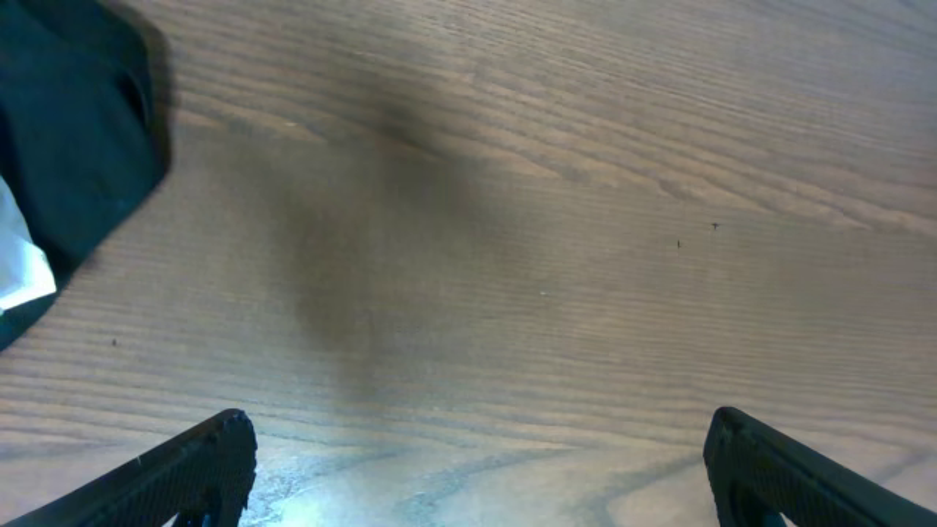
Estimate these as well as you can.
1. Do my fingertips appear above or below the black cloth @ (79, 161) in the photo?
below
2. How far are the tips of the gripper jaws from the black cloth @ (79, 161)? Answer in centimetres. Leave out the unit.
25.3
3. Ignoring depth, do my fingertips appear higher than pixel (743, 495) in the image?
yes
